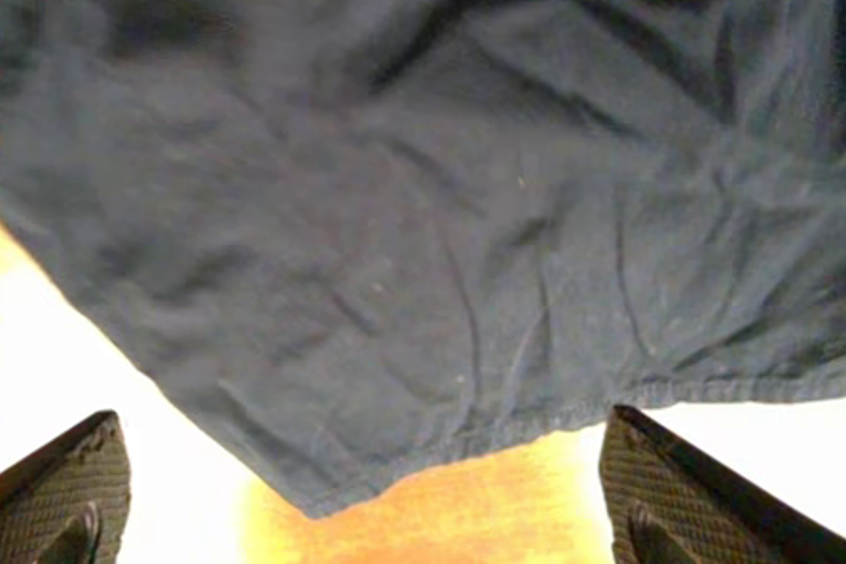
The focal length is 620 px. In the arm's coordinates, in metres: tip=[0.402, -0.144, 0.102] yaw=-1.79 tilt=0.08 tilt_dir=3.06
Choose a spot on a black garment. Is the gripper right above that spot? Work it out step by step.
Black garment: pixel (467, 158)
Going straight down, the gripper lands at: (364, 150)
Error right in the image ≈ 0.032 m
Error up in the image ≈ -0.002 m
Image right, in the arm's axes = (cos(yaw), sin(yaw)) = (cos(-1.79), sin(-1.79)) = (-0.217, -0.976)
Image up, in the arm's axes = (-sin(yaw), cos(yaw)) = (0.976, -0.217)
Move = error right · image right + error up · image up = 0.032 · (-0.217, -0.976) + (-0.002) · (0.976, -0.217) = (-0.009, -0.031) m
New position = tip + move = (0.402, -0.144) + (-0.009, -0.031) = (0.393, -0.175) m
Distance to move = √((-0.009)² + (-0.031)²) = 0.032 m
Lined up (within 0.02 m)? 0.032 ≥ 0.02, so no
